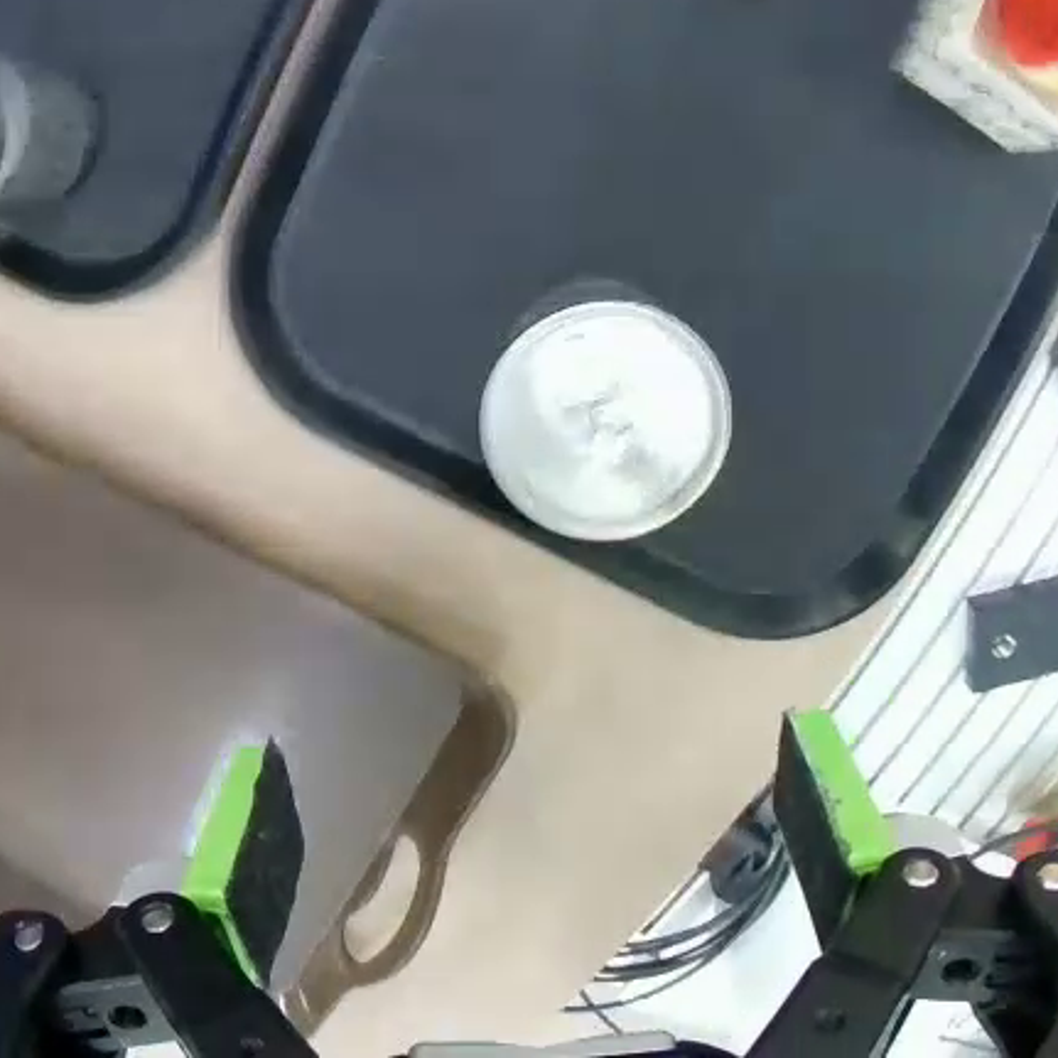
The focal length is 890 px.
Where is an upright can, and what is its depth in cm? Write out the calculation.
Position in the image: (605, 416)
Opposite edges: (479, 420), (730, 420)
Size in pixels = 730 − 479 = 251 px
Physical size ≈ 5.2 cm
Depth = focal length × physical size / size in pixels = 890 × 5.2 / 251 = 18.4 cm
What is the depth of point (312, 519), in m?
0.325
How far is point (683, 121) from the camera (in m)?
0.271
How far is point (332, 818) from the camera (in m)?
0.366
